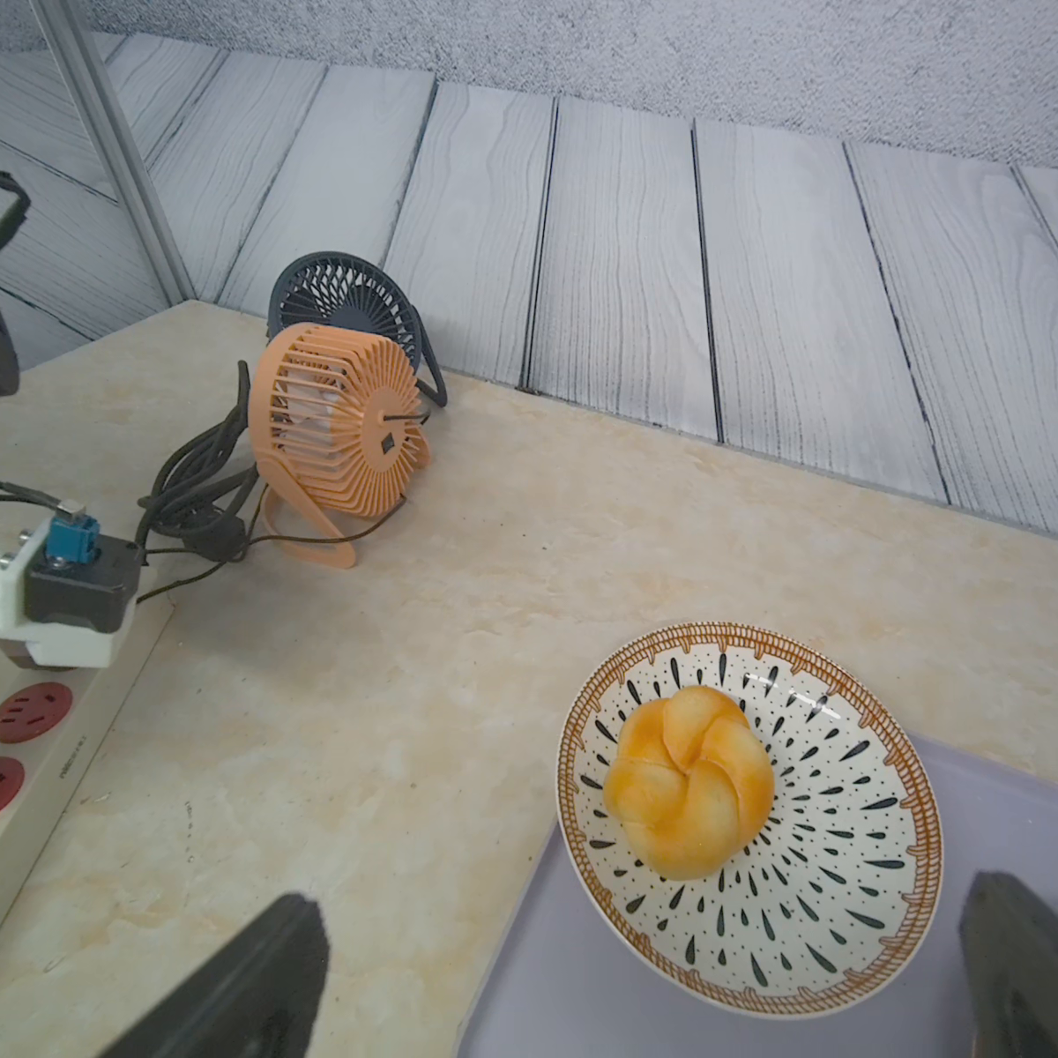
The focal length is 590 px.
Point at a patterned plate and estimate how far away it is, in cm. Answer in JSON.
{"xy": [786, 935], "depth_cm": 28.4}
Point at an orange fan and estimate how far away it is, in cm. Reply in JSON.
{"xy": [333, 398], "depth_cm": 39.8}
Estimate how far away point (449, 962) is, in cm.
28.2
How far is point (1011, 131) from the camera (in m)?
0.42
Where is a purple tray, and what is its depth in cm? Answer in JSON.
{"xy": [574, 997], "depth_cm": 27.3}
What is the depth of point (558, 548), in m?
0.47
